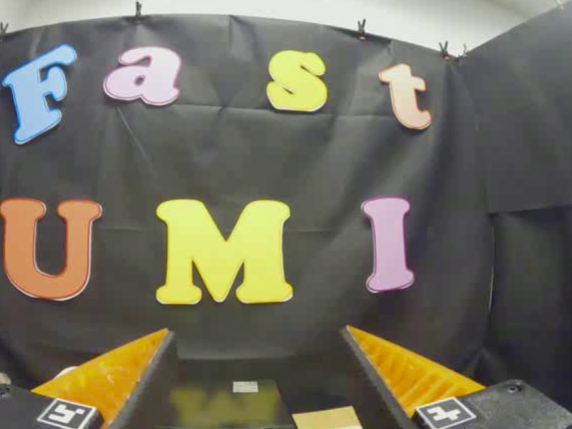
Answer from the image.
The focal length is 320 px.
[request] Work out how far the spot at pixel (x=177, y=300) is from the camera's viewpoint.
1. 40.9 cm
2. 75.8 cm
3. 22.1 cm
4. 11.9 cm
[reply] 2
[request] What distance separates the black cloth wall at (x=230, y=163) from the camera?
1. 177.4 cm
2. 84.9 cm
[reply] 2
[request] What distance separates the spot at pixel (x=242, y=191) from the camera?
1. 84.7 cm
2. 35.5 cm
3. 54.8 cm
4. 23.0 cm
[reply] 1
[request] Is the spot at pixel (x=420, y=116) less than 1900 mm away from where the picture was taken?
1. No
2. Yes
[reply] 2
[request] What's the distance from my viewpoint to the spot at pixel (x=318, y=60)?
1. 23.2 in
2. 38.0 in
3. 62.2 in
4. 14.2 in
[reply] 2
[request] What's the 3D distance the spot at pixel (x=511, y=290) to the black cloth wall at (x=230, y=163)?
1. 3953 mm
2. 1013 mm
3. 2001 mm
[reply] 2
